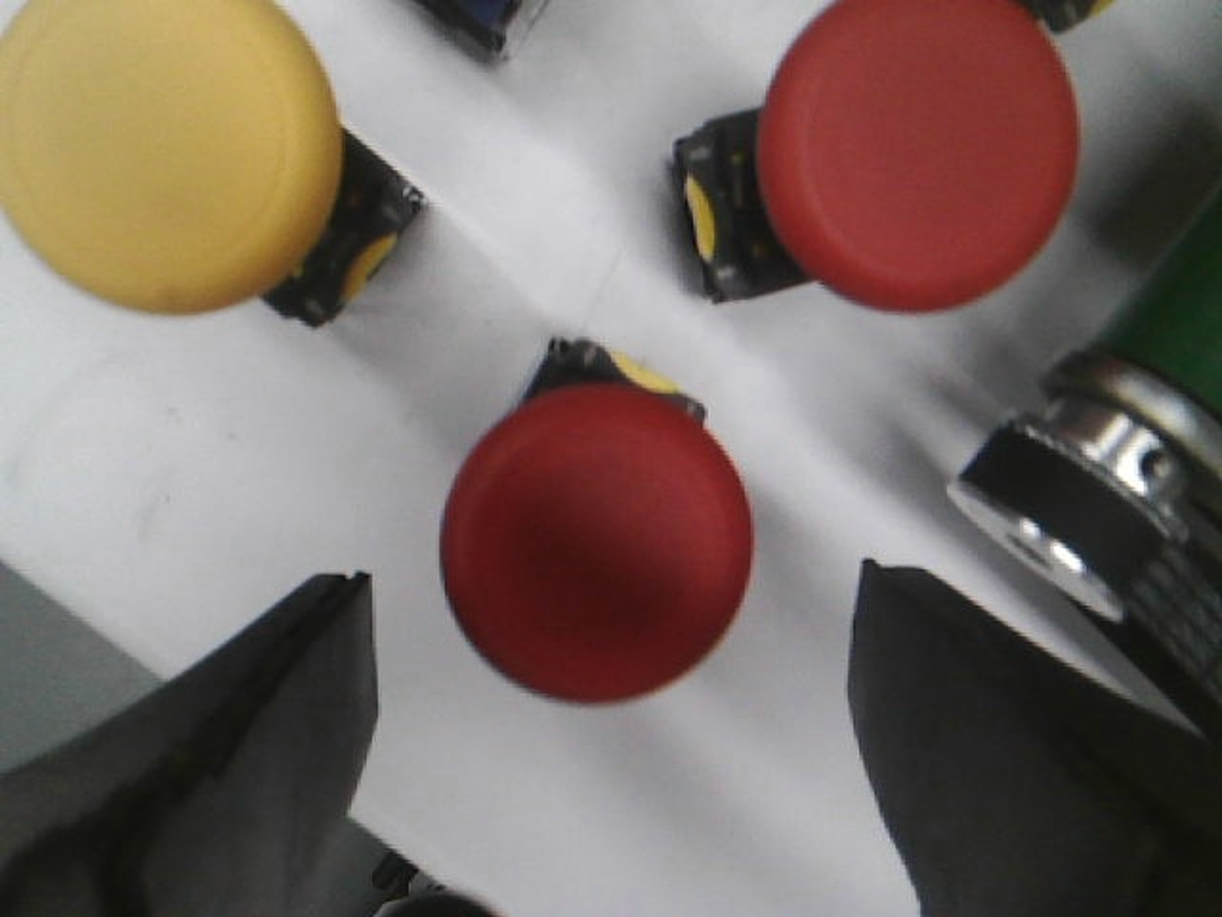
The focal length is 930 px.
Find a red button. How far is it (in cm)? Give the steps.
Location: (596, 530)
Opposite edges: (485, 655), (706, 434)
Apparent size = sqrt((706 - 485)**2 + (655 - 434)**2) = 313 px
Real size ~ 3.8 cm
Distance = focal length * real size / apparent size = 930 * 3.8 / 313 = 11.3 cm
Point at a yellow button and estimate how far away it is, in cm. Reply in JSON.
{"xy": [172, 144], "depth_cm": 10.3}
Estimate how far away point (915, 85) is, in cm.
10.9
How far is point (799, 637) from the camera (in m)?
0.195
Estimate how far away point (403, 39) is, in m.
0.175
